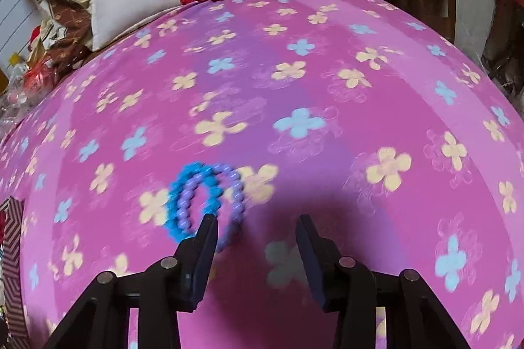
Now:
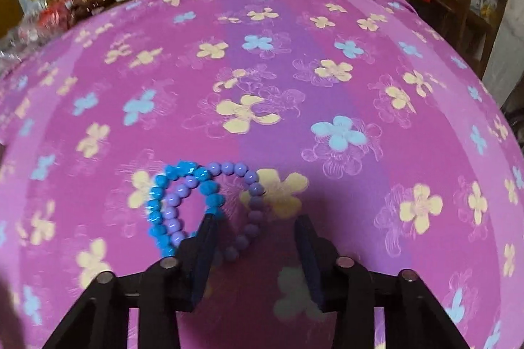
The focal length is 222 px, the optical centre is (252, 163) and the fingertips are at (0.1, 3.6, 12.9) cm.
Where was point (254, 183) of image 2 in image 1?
[235, 180]
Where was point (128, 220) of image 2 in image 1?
[142, 233]
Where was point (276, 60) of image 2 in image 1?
[238, 76]
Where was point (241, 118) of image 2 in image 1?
[215, 132]
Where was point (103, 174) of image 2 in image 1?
[116, 202]
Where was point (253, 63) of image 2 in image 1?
[219, 84]
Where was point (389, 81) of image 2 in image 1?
[341, 65]
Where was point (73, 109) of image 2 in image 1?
[79, 157]
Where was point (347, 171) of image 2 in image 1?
[310, 153]
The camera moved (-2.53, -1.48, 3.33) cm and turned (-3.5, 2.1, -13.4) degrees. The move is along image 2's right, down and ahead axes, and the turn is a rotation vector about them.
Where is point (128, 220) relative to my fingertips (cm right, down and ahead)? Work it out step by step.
In image 1: (142, 233)
Lens distortion: large, but it mostly cancels out here
Corrected for the turn = (142, 233) rotated by (3.5, -2.1, 13.4) degrees = (121, 191)
Shift in y = 191 − 220 = -29 px
Pixels from centre = 191 − 163 = 28 px
Depth = (focal length × move down − pixels from centre × move ahead) / shift = (222 × (-1.48) − 28 × 3.33) / (-29) = (-328.56 − 93.24) / (-29) = -421.8 / (-29) = 14.5 cm
Right of the camera ≈ -9.3 cm
Down from the camera ≈ 4.3 cm
From the fingertips = (right, down, depth) − fingertips = (-9.3, 4.3, 14.5) − (0.1, 3.6, 12.9) = (-9.4, 0.7, 1.6) cm
If I closed now, would that point be between the fingertips? no
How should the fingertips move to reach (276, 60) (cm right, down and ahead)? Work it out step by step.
In image 1: (238, 76)
Lens distortion: too large to triangulate
Depth by eye ≈ 21.6 cm
Right of the camera ≈ 2.6 cm
Down from the camera ≈ -11.0 cm
From the fingertips = (right, down, depth) − fingertips = (2.6, -11.0, 21.6) − (0.1, 3.6, 12.9) = (2.5, -14.6, 8.7) cm
If I closed now, would that point be between the fingertips? no
